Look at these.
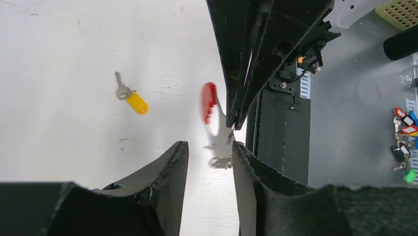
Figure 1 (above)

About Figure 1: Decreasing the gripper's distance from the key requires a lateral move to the left.
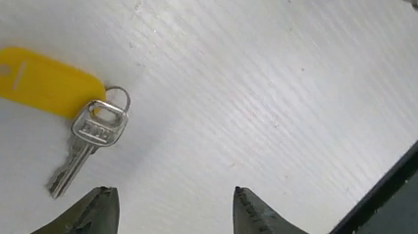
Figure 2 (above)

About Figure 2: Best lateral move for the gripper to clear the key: right.
